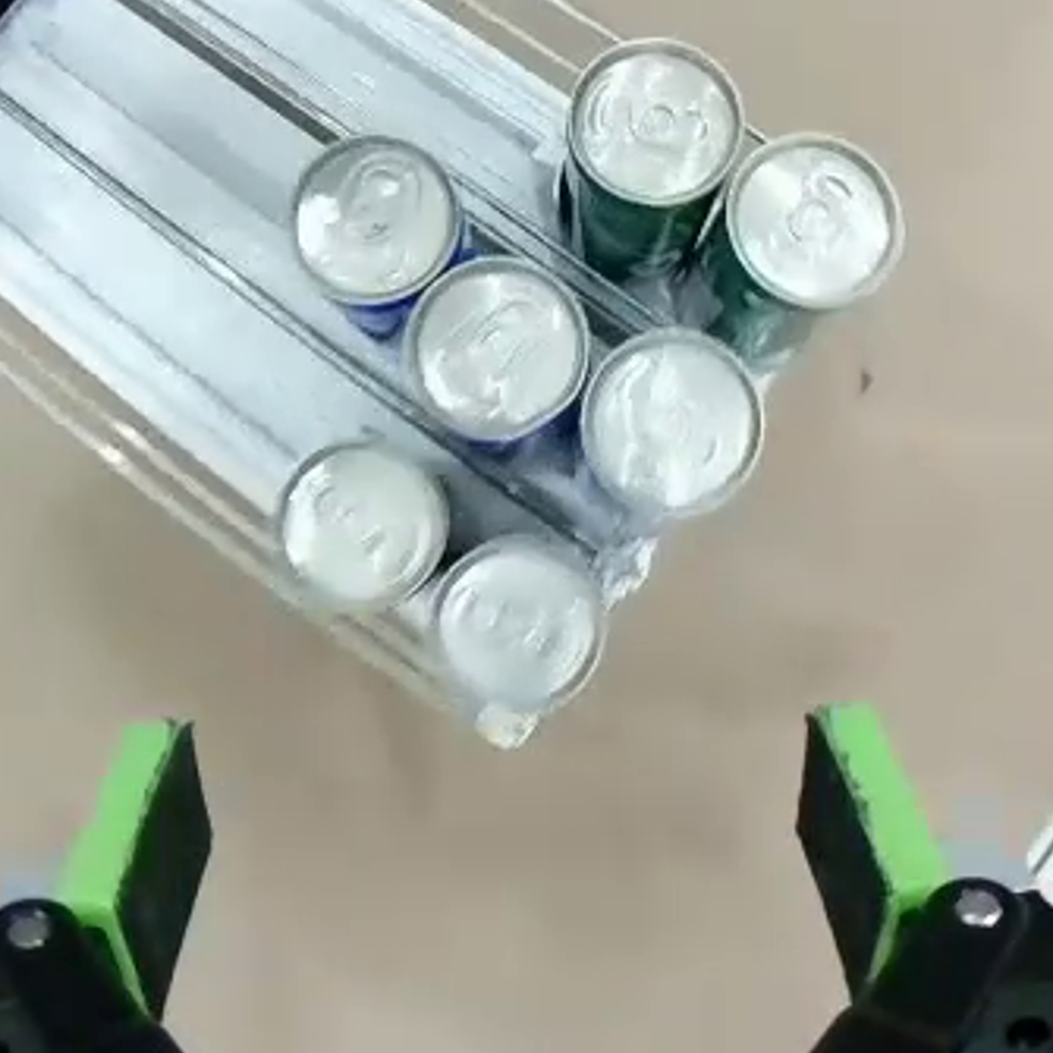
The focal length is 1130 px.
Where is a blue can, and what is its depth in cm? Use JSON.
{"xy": [495, 350], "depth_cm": 31.7}
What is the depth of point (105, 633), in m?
0.454
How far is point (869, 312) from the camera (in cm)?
45.7
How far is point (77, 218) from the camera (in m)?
0.468
